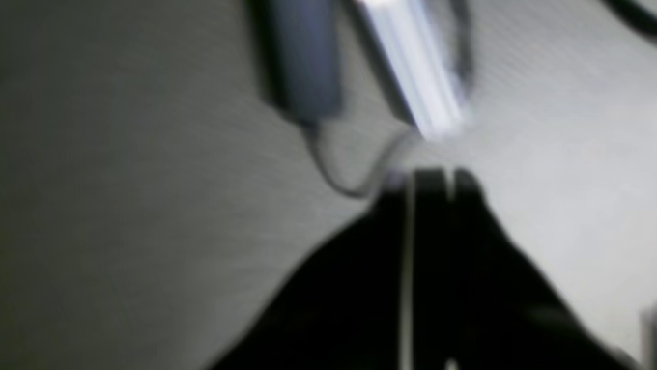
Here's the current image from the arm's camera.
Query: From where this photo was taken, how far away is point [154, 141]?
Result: roughly 70.5 cm
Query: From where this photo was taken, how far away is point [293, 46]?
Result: roughly 66.7 cm
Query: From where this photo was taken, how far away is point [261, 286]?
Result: roughly 83.7 cm
